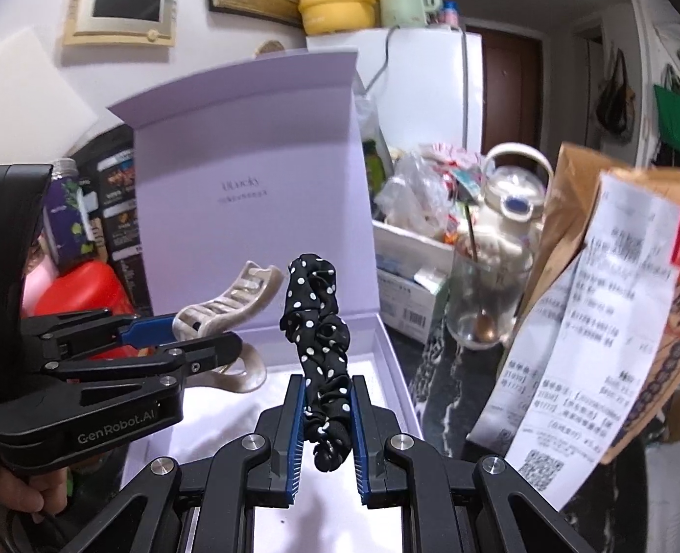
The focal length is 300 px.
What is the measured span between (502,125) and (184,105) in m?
3.742

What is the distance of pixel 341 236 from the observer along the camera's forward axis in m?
0.267

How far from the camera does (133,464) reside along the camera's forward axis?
0.522ft

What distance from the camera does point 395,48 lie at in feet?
2.163

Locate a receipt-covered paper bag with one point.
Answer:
(627, 322)

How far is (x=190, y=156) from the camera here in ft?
0.798

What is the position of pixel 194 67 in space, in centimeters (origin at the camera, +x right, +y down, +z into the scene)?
(-31.0, -46.9, 48.9)

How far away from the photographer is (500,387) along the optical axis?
181mm

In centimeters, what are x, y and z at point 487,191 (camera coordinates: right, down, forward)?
(18.4, -11.0, 33.6)

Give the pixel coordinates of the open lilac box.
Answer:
(397, 361)

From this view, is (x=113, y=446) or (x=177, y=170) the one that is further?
(x=177, y=170)

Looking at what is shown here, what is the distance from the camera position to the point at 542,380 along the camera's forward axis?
0.157 metres

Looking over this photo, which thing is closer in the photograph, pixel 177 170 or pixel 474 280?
pixel 177 170

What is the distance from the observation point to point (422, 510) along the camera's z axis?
0.046 meters

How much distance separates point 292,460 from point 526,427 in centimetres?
17.7

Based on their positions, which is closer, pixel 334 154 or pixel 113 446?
pixel 113 446

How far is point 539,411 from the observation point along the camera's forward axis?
15.6 cm

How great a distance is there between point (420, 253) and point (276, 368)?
7.48 inches

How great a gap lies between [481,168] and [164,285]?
720mm
